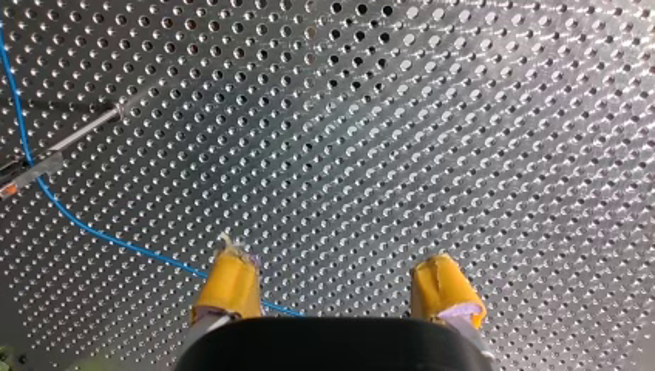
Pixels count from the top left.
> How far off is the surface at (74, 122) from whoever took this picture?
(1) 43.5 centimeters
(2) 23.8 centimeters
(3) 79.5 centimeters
1
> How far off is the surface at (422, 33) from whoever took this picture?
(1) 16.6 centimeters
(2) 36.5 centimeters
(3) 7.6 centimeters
2
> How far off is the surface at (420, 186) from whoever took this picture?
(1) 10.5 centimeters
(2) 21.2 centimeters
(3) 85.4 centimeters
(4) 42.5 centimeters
4
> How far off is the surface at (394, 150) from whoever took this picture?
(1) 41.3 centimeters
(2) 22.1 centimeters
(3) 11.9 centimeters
1
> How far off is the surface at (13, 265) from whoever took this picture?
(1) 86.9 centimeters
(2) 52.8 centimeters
2
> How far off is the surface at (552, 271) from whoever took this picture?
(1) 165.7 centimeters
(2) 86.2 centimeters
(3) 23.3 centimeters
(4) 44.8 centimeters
4
